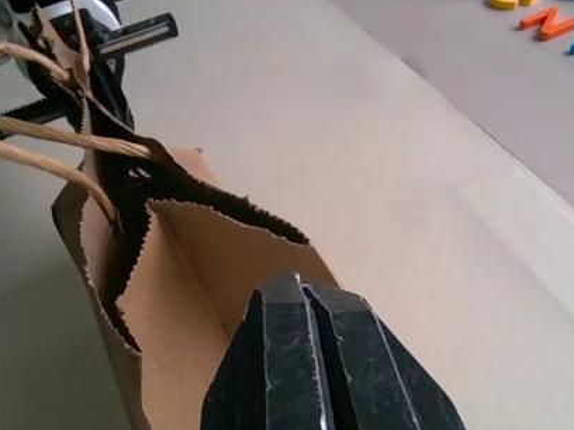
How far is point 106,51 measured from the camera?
0.29 m

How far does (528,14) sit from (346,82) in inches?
7.89

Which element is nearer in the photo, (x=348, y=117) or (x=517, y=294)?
(x=517, y=294)

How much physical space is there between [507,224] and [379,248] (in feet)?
0.25

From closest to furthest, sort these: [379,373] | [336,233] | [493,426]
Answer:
[379,373], [493,426], [336,233]

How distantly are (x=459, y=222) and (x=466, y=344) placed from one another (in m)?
0.09

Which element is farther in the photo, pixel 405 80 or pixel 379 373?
pixel 405 80

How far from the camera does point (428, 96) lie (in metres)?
0.44

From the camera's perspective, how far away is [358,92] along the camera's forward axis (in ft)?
1.49

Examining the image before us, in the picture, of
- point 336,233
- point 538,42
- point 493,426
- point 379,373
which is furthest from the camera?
point 538,42

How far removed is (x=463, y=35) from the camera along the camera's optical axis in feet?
1.66

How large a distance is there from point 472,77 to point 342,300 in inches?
16.42

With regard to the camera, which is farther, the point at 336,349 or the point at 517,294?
the point at 517,294

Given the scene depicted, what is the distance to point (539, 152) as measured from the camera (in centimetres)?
38.0

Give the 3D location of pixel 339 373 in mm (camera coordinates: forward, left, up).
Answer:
(67, -6, -19)

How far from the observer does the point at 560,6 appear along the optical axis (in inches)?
21.04

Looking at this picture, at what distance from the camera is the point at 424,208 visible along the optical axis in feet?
1.14

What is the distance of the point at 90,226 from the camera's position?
170 mm

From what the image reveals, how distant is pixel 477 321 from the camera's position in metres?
0.28

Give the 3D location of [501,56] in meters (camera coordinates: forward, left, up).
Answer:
(0.476, -0.179, 0.132)

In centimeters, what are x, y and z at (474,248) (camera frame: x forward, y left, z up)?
(32.0, -10.6, -1.9)

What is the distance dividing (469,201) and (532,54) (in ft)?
0.67
